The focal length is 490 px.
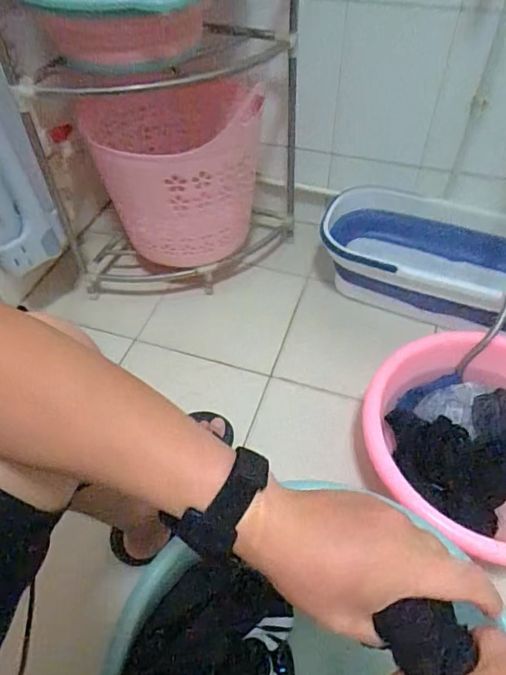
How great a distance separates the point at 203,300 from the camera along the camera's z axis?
1132 millimetres

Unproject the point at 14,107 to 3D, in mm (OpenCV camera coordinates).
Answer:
(-415, -400, 854)

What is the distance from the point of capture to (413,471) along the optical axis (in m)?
0.79

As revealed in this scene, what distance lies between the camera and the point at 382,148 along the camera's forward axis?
3.483 ft

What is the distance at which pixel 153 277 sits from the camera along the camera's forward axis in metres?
1.07

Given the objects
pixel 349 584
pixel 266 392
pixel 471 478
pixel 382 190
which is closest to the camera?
pixel 349 584

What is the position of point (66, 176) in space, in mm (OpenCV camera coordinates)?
(-397, -342, 1041)

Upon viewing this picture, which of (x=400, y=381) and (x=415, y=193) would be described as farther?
(x=415, y=193)

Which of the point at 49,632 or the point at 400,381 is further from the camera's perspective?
the point at 400,381

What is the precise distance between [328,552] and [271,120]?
96.4 centimetres

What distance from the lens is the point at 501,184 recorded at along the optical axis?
101.3 centimetres

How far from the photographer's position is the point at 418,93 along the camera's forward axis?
3.403 ft

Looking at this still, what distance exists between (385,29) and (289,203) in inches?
15.95

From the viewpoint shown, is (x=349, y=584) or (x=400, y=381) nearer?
(x=349, y=584)

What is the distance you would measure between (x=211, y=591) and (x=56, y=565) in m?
0.29

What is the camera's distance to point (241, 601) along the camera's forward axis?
573mm

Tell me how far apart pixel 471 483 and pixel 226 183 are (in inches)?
25.86

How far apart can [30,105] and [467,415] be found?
0.93 meters

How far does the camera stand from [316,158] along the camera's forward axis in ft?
3.68

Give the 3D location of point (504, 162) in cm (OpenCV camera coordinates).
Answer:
(51.5, -35.9, 100.4)

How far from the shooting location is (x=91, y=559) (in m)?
0.74

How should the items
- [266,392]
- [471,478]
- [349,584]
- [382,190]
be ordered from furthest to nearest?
[382,190]
[266,392]
[471,478]
[349,584]

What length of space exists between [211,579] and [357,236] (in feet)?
2.60
